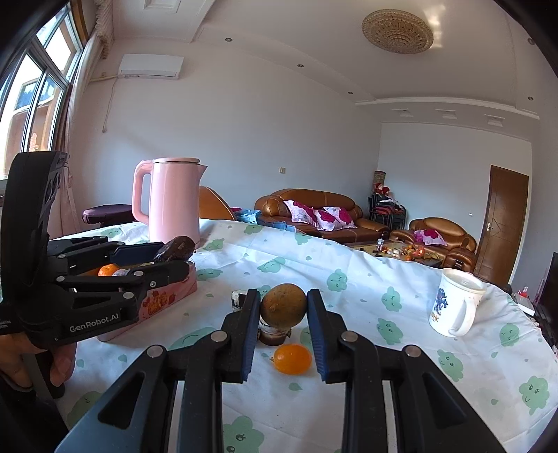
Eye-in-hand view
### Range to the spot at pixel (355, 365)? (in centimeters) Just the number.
6.1

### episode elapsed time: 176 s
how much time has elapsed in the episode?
The episode has been running for 176 s.

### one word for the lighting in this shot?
bright

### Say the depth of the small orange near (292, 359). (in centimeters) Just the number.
18.9

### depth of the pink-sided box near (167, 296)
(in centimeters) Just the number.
27.5

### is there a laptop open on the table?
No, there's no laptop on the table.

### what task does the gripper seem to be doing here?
picking up a brown round item

